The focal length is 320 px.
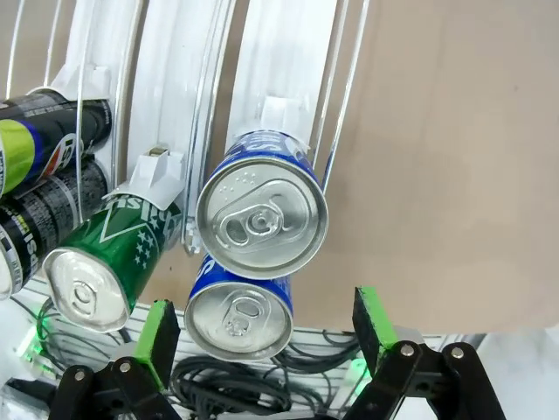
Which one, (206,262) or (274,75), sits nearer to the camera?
(206,262)

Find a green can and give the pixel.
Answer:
(91, 279)

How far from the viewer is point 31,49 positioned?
20.0 cm

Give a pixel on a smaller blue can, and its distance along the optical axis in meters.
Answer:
(238, 316), 0.139 meters

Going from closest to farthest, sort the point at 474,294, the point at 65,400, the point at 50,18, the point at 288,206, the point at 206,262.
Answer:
the point at 65,400, the point at 288,206, the point at 206,262, the point at 50,18, the point at 474,294

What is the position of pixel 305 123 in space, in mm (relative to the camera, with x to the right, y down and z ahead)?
(19, -72, 236)

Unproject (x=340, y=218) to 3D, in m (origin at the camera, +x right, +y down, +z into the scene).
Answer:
(0.052, 0.000, 0.275)

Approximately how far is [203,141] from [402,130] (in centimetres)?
16.2

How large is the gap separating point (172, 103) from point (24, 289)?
0.535 metres

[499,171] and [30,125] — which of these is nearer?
[30,125]

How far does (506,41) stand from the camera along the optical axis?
210mm

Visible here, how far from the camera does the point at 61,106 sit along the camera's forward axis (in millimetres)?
157

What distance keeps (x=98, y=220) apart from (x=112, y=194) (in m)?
0.037

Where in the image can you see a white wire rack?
(179,80)

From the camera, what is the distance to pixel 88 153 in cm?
21.1

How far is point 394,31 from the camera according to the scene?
213mm

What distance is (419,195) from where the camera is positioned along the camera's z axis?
26.9 cm

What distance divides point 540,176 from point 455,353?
0.301 m

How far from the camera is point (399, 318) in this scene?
1.066ft

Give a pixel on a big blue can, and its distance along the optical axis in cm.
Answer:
(262, 210), 11.9 cm

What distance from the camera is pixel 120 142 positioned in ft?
0.775
